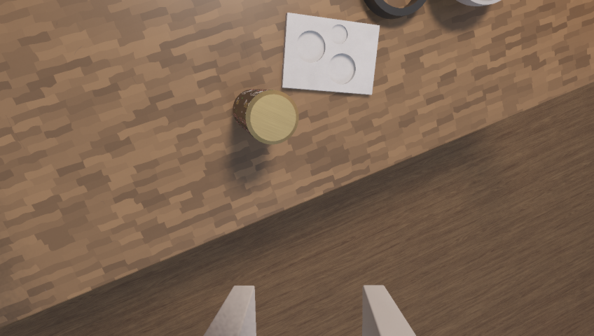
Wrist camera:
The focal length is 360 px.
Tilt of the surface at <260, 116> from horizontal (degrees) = 0 deg
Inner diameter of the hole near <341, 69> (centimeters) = 4 centimetres
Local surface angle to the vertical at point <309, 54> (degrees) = 90 deg
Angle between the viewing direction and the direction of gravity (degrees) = 20 deg
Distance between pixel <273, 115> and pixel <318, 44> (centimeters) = 18 centimetres
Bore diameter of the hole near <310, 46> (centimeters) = 4 centimetres
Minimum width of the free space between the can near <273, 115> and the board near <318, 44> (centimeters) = 2 centimetres
